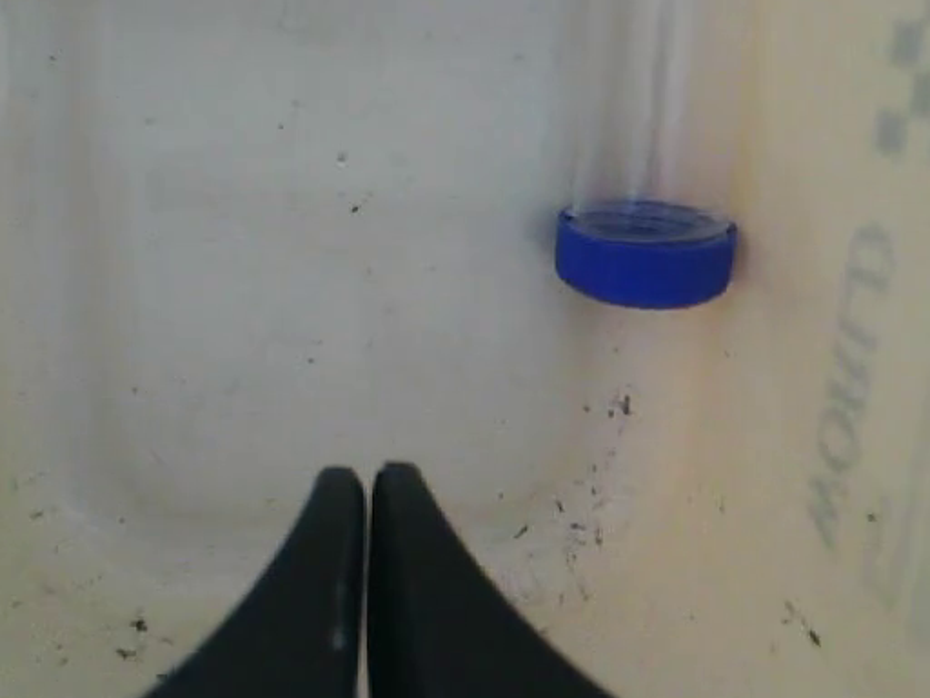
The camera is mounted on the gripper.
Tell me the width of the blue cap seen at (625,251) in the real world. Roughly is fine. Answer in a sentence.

The blue cap seen at (625,251) measures 3 cm across.

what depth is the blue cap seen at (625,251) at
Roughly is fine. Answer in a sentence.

Looking through the camera, the blue cap seen at (625,251) is about 17 cm away.

